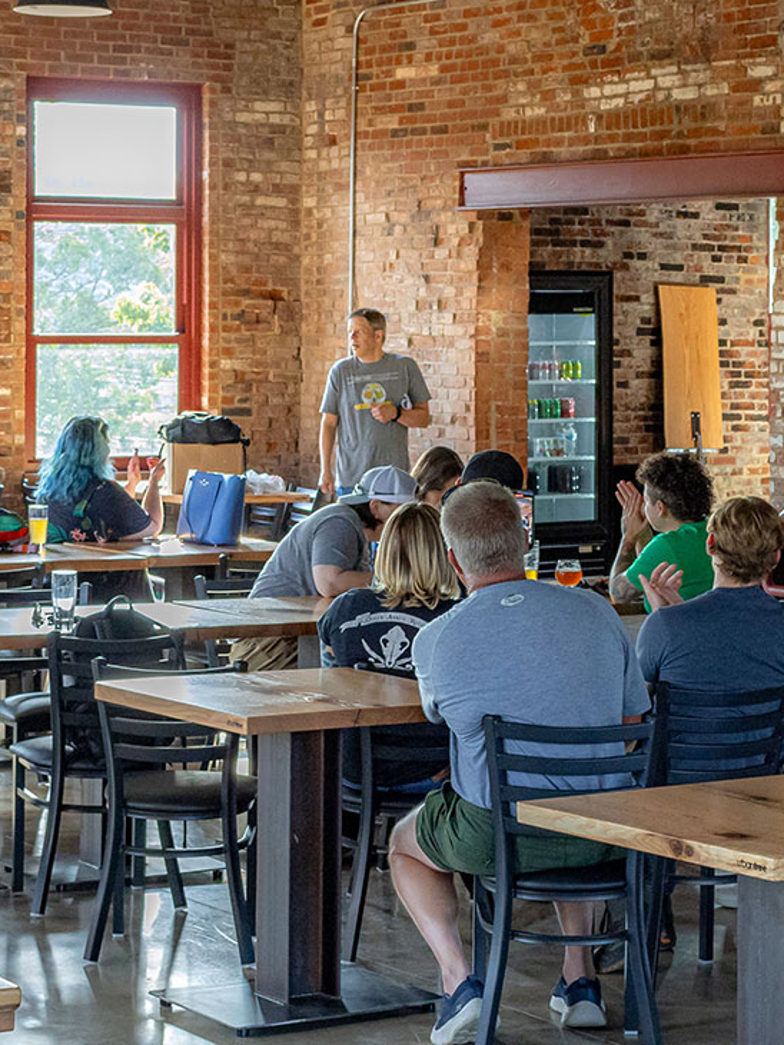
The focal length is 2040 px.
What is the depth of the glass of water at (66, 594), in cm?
666.4
